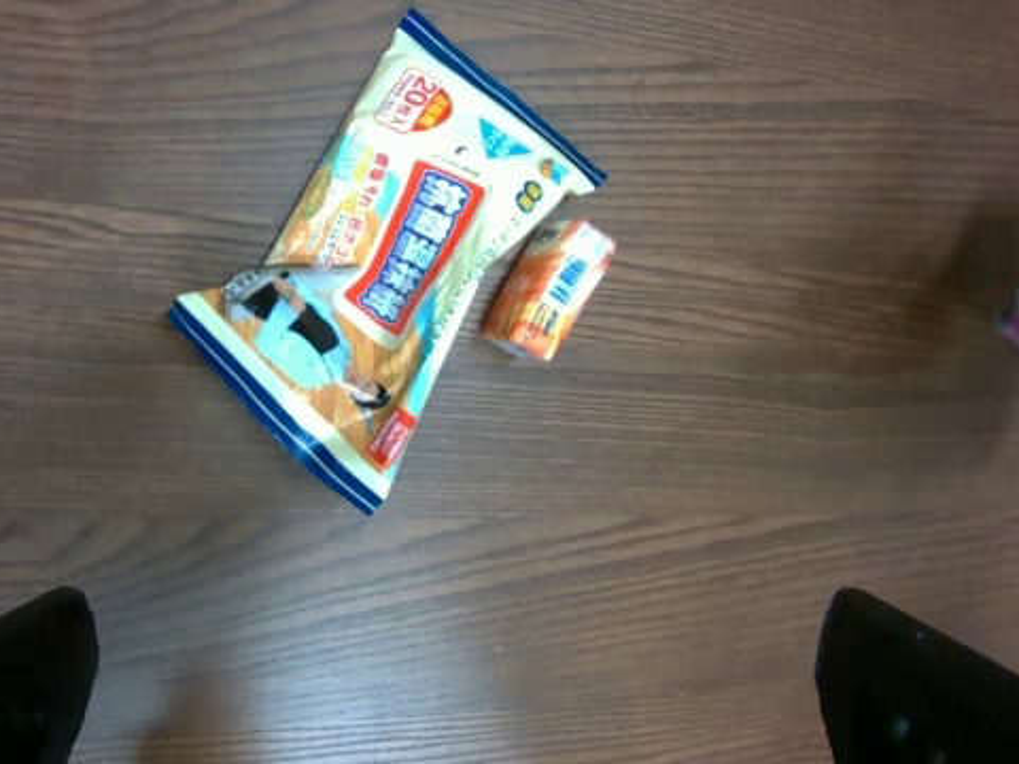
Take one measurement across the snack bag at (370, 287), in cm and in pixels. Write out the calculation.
True span ≈ 21.7 cm
Edges: (263, 420), (519, 103)
Apparent span = √((519 − 263)² + (420 − 103)²) = 407 px
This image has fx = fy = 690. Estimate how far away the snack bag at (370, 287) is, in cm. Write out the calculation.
Depth = focal length × true span ÷ apparent span = 690 × 21.7 ÷ 407 = 36.8 cm
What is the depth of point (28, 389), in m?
0.345
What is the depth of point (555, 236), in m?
0.374
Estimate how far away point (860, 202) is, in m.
0.455
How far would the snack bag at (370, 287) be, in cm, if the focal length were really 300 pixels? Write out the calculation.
Depth = focal length × true span ÷ apparent span = 300 × 21.7 ÷ 407 = 16.0 cm
